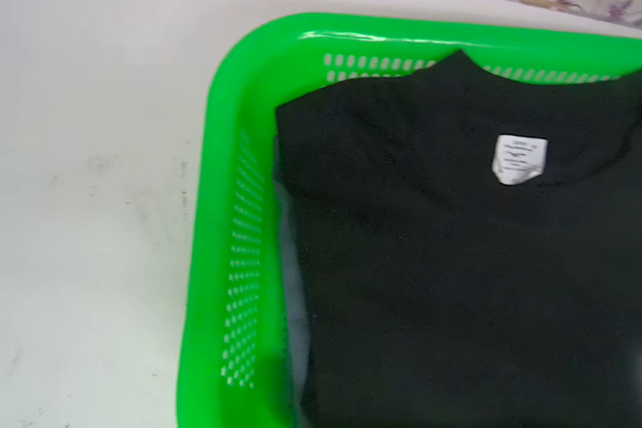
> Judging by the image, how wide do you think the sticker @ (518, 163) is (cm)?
Around 3.3 centimeters
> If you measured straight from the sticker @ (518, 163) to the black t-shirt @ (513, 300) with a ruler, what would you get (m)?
Around 0.086 meters
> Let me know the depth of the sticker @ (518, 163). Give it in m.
Around 0.289 meters
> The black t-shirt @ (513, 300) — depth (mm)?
Around 268 millimeters
